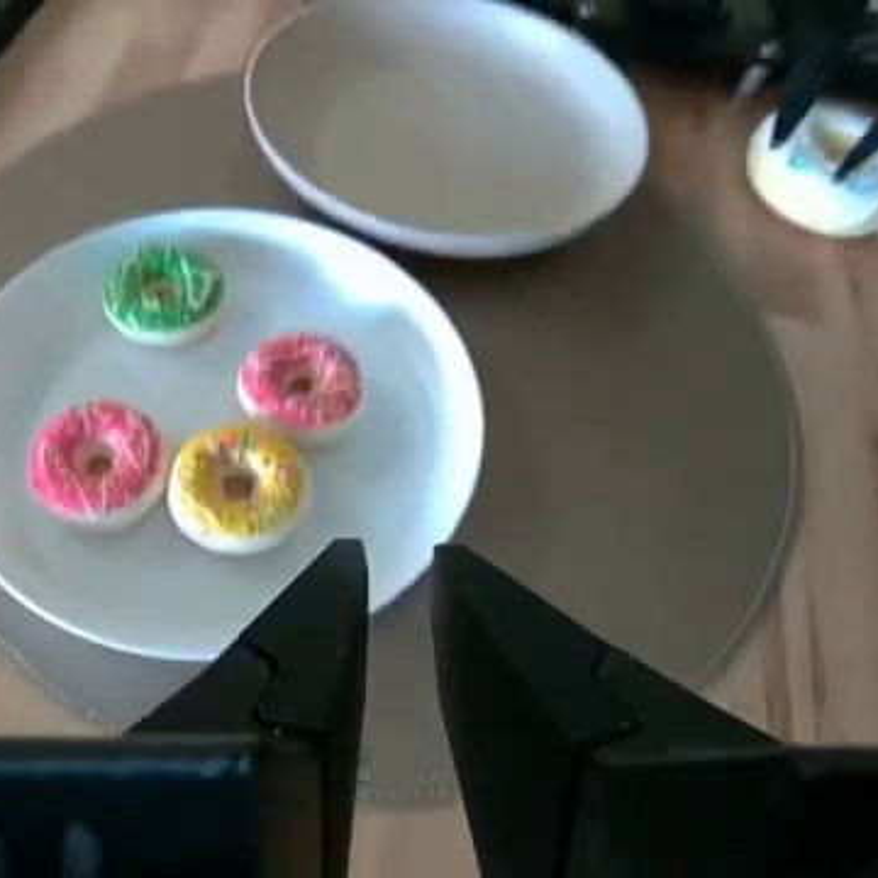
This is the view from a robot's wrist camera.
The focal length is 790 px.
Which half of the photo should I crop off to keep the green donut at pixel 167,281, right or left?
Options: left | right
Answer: right
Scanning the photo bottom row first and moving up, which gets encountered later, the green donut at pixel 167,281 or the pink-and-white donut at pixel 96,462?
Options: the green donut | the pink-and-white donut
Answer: the green donut
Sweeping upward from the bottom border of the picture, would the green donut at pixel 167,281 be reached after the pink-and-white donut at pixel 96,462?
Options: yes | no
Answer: yes
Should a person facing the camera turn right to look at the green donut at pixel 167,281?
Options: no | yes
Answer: yes
